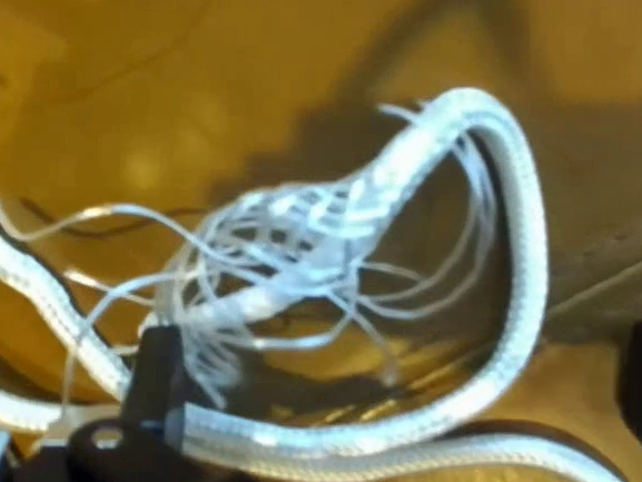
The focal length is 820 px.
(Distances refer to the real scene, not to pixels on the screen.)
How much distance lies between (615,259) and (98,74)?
0.102 metres

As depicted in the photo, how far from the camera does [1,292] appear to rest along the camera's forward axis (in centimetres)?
16.1

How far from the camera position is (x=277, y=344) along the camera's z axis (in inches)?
6.43

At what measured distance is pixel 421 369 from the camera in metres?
0.165

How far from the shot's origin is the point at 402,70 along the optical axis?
0.489 feet

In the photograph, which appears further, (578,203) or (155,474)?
(578,203)

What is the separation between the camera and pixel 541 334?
16.2cm

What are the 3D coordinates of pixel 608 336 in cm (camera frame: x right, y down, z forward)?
(5.5, 1.9, 16.2)

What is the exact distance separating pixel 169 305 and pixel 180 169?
27 millimetres

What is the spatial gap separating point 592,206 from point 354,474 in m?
0.069

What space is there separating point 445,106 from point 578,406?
0.067m

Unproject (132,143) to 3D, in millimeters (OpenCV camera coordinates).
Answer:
(-36, -19, 153)

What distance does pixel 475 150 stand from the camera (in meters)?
0.153

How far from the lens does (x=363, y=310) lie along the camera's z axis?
0.531ft

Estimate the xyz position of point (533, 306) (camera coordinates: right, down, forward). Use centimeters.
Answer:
(3.9, 1.2, 15.5)

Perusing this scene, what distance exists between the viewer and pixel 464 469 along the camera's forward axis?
0.565 ft

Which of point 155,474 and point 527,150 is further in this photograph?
point 527,150

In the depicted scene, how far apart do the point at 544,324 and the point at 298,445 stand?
2.11 inches

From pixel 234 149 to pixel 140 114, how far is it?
0.019 metres

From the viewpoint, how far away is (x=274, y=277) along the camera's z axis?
154 millimetres
